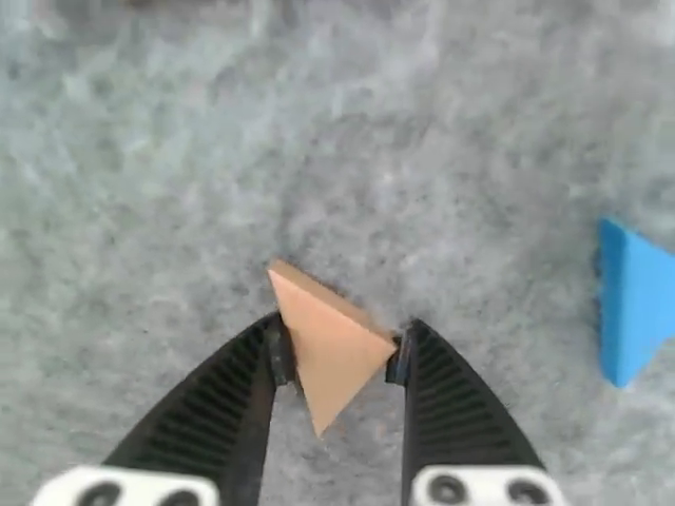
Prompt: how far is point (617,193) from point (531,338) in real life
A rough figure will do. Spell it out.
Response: forty-two millimetres

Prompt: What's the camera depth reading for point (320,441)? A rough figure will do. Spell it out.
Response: one hundred thirty-nine millimetres

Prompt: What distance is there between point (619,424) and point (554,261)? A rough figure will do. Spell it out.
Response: sixty-five millimetres

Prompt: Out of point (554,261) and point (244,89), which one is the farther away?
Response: point (554,261)

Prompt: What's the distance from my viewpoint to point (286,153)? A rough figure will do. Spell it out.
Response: one hundred millimetres

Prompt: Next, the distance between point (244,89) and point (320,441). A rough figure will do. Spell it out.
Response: ninety-nine millimetres

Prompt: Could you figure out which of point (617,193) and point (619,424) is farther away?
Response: point (619,424)

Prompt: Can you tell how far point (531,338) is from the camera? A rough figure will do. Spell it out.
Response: one hundred twenty-seven millimetres

